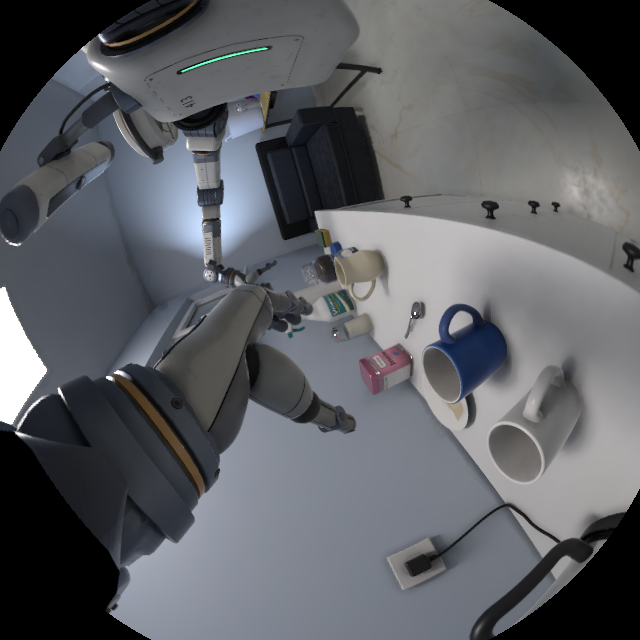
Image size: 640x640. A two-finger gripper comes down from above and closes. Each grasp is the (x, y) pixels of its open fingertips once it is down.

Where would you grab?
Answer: [[411, 298], [421, 322]]

